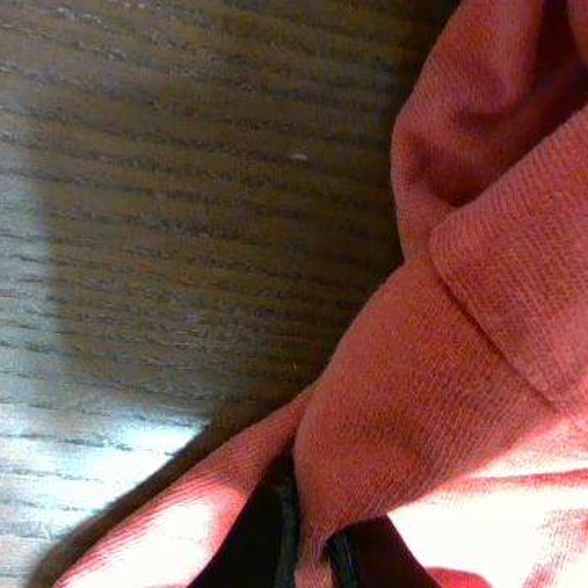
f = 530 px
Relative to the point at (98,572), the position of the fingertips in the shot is higher.
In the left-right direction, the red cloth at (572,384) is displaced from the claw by 43mm to the right.
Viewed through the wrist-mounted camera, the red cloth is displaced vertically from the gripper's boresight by 22mm up.
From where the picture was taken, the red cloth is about 85mm away.
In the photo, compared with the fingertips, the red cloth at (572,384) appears higher.
